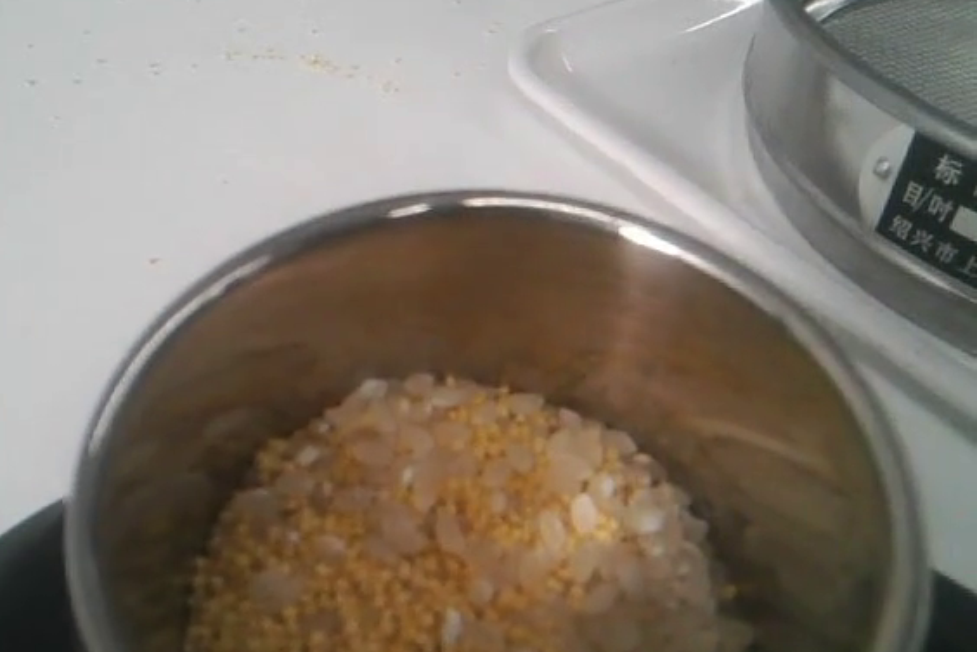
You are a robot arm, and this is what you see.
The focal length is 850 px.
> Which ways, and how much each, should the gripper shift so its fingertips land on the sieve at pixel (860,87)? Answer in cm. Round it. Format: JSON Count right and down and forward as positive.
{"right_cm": 9, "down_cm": -6, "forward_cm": 8}
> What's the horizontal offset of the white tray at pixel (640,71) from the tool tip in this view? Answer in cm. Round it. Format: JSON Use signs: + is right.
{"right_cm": 7}
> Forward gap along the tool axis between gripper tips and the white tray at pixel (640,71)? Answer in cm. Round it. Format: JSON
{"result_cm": 17}
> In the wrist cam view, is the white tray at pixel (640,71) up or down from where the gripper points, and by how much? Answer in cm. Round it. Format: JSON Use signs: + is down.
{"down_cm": -5}
